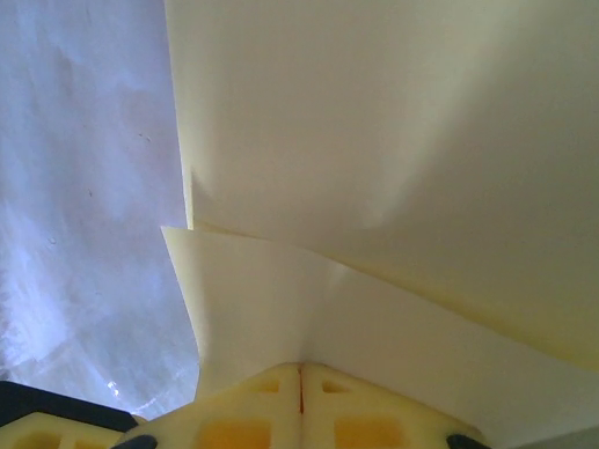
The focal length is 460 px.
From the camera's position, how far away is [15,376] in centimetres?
28.7

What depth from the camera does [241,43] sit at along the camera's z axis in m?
0.080

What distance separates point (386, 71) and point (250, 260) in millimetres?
48

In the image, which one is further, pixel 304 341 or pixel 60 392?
pixel 60 392

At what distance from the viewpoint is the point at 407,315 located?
2.85 inches

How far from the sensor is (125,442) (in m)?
0.063

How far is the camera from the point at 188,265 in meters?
0.112

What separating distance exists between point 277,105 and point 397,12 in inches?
1.03

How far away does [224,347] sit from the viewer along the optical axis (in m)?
0.110

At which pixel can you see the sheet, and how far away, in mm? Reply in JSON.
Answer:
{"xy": [413, 82], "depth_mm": 61}

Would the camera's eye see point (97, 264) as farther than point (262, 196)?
Yes

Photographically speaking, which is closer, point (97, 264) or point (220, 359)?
point (220, 359)

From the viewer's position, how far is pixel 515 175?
5.6cm

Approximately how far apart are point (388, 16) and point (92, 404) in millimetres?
118

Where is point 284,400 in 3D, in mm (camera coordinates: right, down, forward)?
(-2, 29, 74)

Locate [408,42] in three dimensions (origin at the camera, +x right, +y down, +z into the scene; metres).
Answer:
(0.015, -0.024, 0.060)

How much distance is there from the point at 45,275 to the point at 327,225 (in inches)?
6.28

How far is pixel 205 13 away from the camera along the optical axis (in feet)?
0.275
